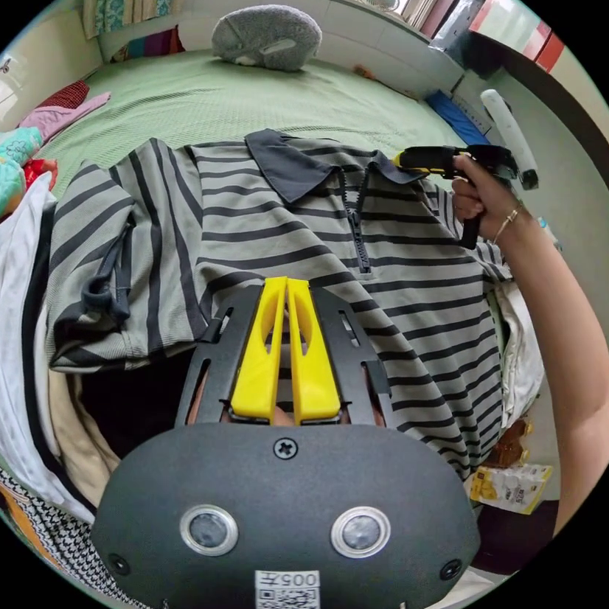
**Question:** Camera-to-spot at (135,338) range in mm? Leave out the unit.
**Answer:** 114

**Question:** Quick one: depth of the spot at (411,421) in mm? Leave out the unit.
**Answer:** 235

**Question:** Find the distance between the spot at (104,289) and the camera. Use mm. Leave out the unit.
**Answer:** 99

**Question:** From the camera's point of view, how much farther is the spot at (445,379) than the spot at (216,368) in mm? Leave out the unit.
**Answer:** 194

